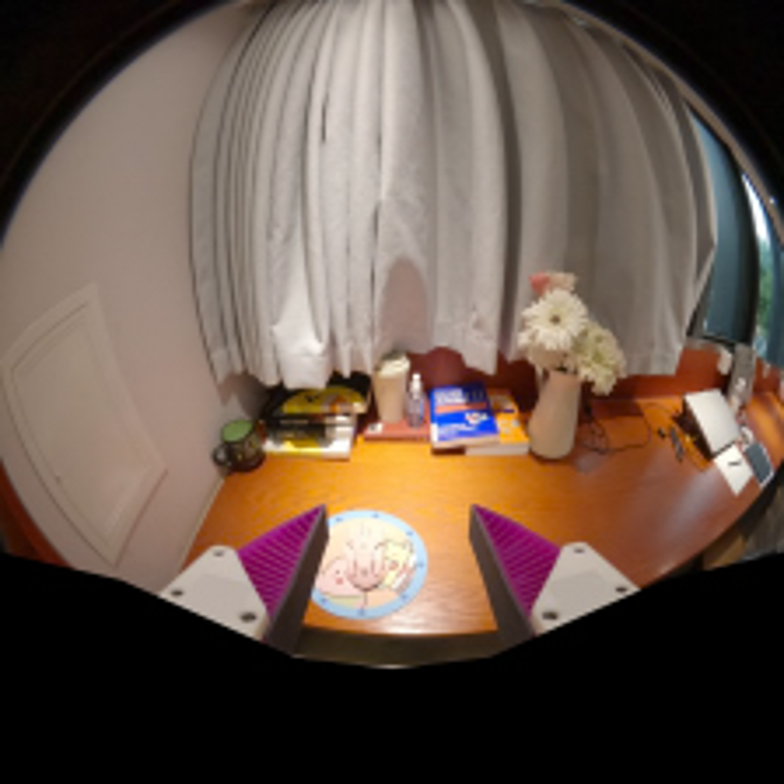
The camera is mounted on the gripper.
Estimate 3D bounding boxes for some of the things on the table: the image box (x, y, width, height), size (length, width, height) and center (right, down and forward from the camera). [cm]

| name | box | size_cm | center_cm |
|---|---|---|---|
| round cartoon placemat | [312, 511, 115, 109] | [20.1, 17.4, 4.0] | [-3.5, 27.1, 44.3] |

